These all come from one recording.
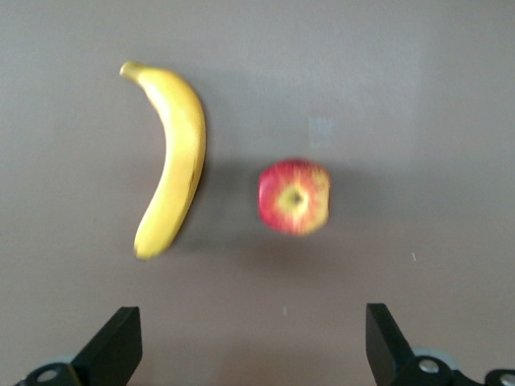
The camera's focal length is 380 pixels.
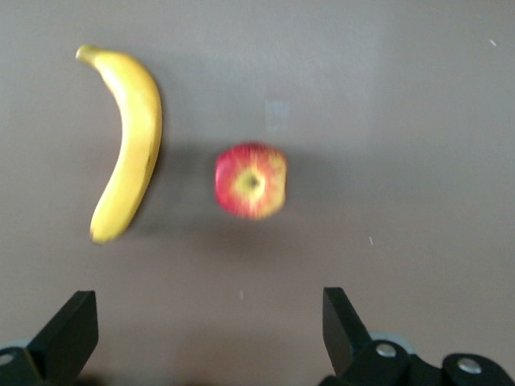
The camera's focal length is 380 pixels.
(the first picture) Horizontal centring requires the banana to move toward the right.
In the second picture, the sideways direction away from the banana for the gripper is right.
